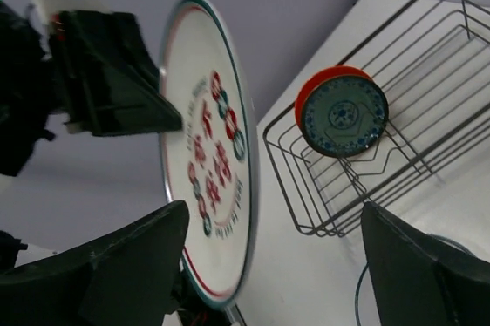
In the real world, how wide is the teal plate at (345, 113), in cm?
Maybe 14.6 centimetres.

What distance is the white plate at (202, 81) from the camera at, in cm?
The white plate at (202, 81) sits about 21.4 centimetres away.

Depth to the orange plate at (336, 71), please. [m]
Depth: 0.547 metres.

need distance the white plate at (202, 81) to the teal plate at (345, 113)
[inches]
Looks like 15.5 inches.

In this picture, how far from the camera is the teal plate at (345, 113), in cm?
Maybe 57.5 centimetres.

